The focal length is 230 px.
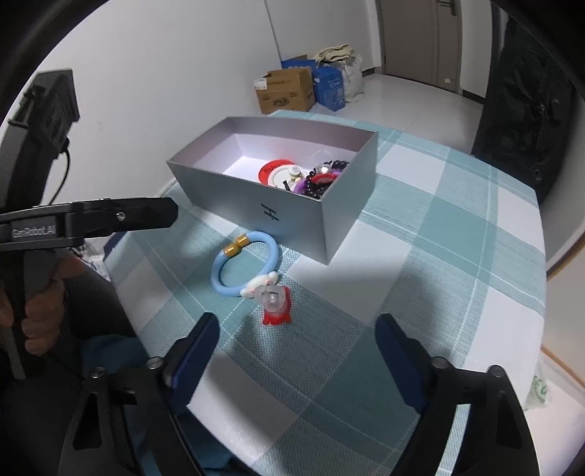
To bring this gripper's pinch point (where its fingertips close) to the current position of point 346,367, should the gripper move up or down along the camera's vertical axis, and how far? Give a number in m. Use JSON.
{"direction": "down", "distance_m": 0.032}

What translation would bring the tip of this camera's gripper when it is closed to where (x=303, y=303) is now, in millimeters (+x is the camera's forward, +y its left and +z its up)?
(23, -2, 2)

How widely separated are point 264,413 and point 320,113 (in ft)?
4.052

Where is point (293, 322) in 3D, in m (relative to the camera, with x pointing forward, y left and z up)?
(0.145, 0.004, -0.046)

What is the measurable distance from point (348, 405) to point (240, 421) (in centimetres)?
6.9

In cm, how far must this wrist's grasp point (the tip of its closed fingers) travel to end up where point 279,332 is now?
2.5

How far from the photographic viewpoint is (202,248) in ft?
0.647

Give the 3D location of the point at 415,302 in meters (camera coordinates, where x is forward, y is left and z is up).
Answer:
(0.137, -0.079, -0.033)

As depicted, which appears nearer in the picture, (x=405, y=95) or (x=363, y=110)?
(x=363, y=110)

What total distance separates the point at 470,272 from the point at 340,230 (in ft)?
0.359

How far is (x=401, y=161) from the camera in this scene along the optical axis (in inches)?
8.81

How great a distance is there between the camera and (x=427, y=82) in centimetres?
147.9

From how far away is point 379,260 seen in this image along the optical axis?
0.160 m

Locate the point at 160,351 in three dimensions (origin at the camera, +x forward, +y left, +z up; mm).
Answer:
(144, 111, -78)

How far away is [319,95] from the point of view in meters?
1.039

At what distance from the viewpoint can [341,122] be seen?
0.963ft

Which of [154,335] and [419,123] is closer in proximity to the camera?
[154,335]

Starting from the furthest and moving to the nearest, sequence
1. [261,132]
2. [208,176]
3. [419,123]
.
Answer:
[419,123] > [261,132] > [208,176]

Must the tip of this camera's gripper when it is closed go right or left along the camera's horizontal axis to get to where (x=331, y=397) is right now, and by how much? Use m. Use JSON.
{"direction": "right", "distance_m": 0.018}

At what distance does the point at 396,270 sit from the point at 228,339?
130 mm

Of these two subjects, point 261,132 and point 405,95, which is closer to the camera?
point 261,132

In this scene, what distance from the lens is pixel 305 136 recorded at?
0.197m

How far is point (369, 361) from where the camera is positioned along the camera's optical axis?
0.399 feet

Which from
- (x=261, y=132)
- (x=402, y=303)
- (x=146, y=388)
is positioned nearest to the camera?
(x=146, y=388)

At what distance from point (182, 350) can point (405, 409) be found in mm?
124

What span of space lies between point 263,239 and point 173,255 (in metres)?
0.099

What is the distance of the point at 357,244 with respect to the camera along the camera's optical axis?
0.172 m
